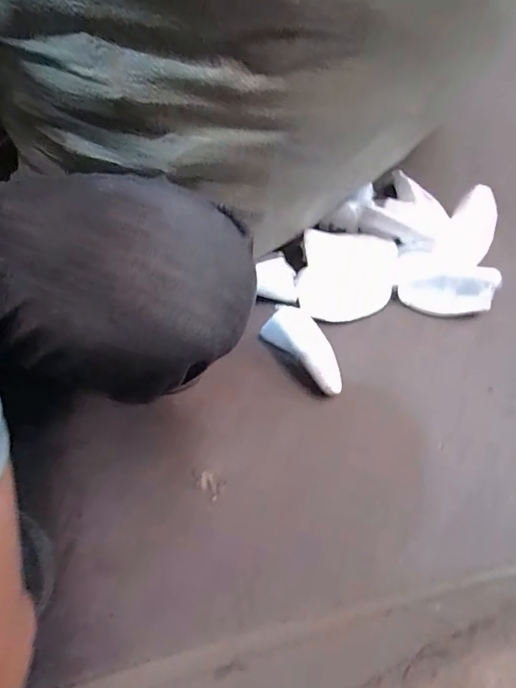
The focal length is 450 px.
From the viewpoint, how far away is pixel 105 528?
59.2cm

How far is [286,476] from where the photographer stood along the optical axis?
2.081ft

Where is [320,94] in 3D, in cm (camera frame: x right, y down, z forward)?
(6.8, -26.9, 48.5)

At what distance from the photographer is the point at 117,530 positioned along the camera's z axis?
0.593m

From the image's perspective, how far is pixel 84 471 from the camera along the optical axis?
61.4 centimetres

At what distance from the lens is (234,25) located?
1.337 ft

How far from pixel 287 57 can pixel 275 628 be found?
2.085 feet

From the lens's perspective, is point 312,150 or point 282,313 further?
point 282,313

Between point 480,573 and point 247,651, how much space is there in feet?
0.992

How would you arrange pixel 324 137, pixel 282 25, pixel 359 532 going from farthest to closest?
pixel 359 532 > pixel 324 137 > pixel 282 25

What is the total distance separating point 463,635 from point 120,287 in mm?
587

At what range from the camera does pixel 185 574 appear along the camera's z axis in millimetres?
577

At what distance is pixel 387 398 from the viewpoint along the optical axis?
2.293ft

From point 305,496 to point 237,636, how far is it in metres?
0.187

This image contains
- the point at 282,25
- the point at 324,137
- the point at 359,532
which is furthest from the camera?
the point at 359,532

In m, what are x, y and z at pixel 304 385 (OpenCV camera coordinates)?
(0.072, 0.063, 0.695)

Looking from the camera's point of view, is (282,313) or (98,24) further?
(282,313)

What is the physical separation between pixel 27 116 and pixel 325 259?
1.539 ft

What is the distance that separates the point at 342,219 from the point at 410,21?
13.90 inches

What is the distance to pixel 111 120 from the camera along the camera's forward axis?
1.619ft

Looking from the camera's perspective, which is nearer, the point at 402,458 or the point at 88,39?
the point at 88,39

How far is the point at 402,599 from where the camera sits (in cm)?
55.9

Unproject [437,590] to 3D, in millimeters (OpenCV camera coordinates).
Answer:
(224, 307, 560)
